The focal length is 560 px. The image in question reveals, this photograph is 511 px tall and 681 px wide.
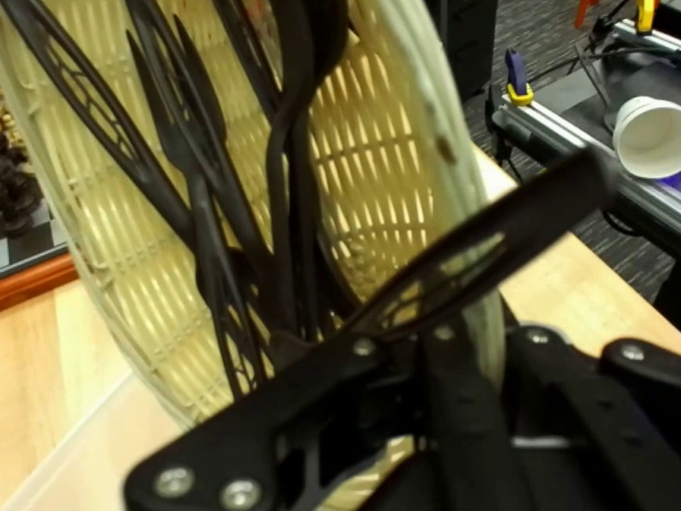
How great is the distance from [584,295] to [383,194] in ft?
0.995

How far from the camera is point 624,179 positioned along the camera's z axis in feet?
2.046

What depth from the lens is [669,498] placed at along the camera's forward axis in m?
0.071

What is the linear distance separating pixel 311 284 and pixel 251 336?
30 millimetres

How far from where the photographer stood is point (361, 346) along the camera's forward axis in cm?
11.8

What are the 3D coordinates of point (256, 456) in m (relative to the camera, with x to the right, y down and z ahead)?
(-0.013, 0.032, 0.088)

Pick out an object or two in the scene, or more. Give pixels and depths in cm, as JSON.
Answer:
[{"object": "basket wall", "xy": [375, 146], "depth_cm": 17.8}]

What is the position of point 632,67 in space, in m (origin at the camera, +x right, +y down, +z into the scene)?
(0.426, -0.273, 0.795)

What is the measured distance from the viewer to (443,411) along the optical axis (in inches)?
3.62

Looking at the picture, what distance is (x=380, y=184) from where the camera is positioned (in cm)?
18.1

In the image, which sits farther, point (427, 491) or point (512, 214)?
point (512, 214)

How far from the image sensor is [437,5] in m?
1.732

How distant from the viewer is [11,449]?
417mm

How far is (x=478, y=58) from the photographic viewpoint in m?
2.153

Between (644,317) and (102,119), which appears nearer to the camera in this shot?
(102,119)

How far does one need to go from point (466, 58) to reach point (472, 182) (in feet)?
7.063

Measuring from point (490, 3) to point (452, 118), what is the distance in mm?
2187

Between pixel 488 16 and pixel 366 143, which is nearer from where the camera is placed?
pixel 366 143
